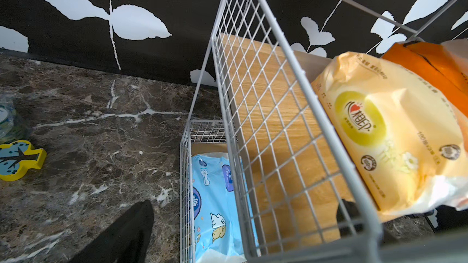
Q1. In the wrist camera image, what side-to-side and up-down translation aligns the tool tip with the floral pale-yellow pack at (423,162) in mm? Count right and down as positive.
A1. [+118, +0]

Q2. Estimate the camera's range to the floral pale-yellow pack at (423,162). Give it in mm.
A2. 124

